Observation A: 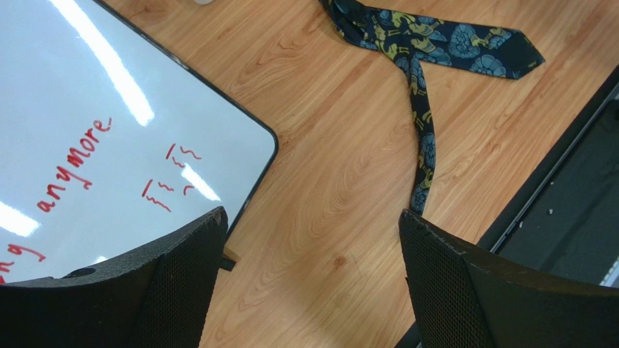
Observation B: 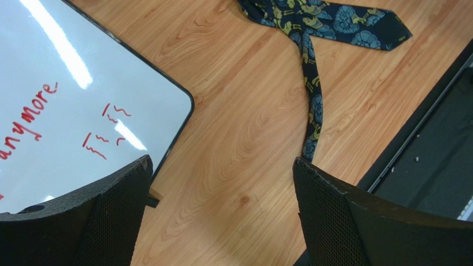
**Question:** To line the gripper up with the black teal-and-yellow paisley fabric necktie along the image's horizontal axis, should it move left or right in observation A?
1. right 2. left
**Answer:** 1

